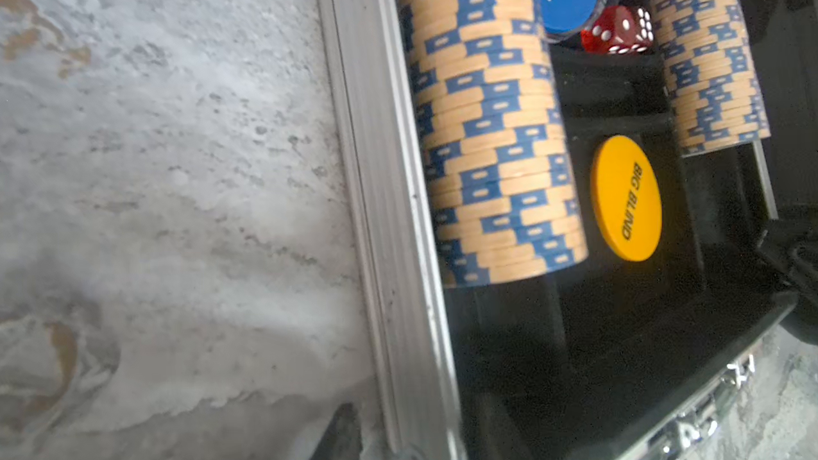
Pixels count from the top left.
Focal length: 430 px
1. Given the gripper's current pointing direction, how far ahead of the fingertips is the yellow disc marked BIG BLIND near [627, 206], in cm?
8.0 cm.
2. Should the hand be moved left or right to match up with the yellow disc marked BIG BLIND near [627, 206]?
Right.
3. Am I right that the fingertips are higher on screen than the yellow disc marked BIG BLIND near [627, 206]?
No.
